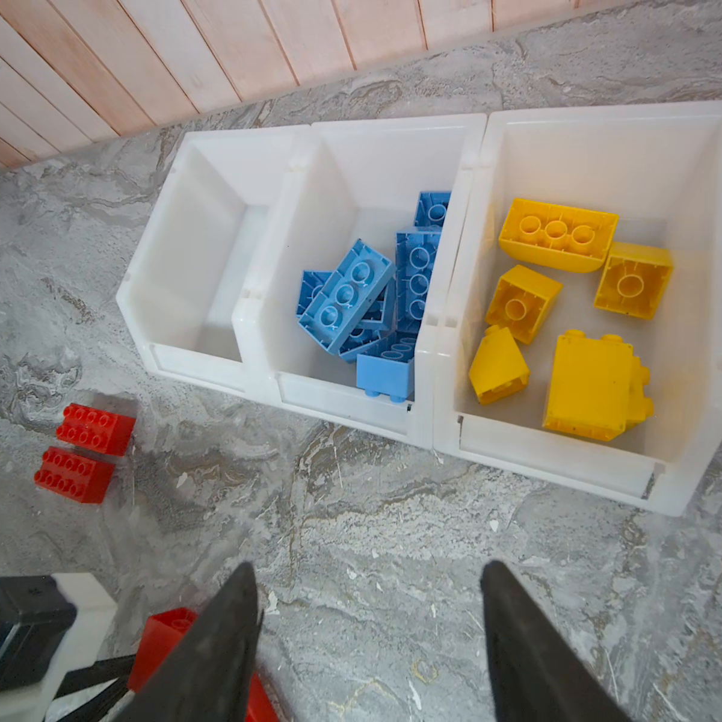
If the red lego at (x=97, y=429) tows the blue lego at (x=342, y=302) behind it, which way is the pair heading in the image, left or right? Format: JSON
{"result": "left"}
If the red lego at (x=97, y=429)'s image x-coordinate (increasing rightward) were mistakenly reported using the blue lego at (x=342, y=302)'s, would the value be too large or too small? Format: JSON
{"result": "too large"}
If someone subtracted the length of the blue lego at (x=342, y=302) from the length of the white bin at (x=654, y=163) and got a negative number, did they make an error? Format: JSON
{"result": "yes"}
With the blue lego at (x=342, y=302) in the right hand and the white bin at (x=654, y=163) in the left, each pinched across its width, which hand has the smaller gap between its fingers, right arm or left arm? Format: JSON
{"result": "right arm"}
